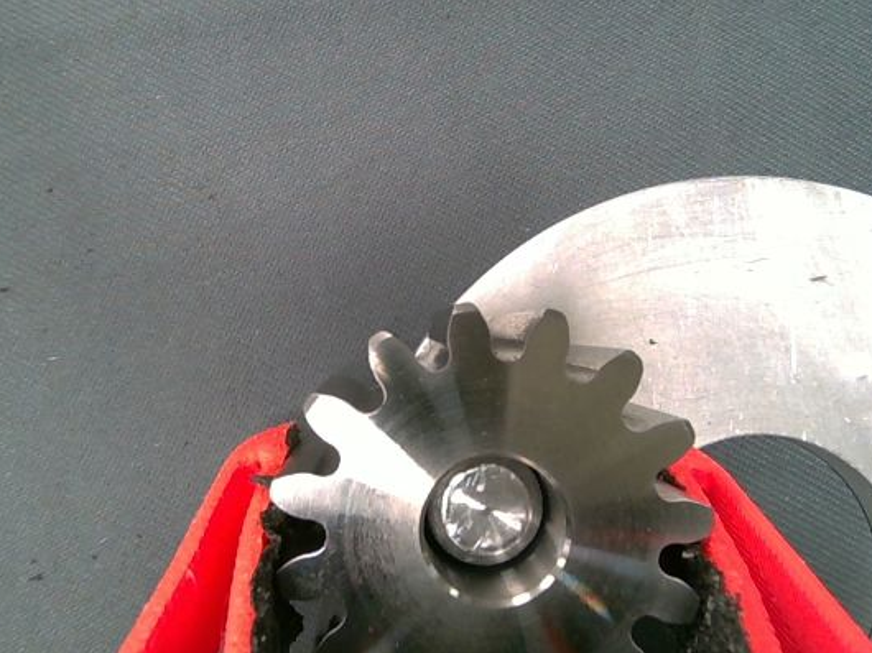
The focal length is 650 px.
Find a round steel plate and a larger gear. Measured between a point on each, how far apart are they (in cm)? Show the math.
Round steel plate: at (724, 318), depth ≈ 10.9 cm
Larger gear: at (502, 490), depth ≈ 7.1 cm
Offset across the image ≈ 4.7 cm
Depth offset = 10.9 - 7.1 = 3.8 cm
Straight-line distance = √(offset across the image² + depth offset²) = √(4.7² + 3.8²) = 6.0 cm
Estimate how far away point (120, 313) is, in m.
0.113
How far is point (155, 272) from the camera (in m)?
0.113
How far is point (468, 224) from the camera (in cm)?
11.6
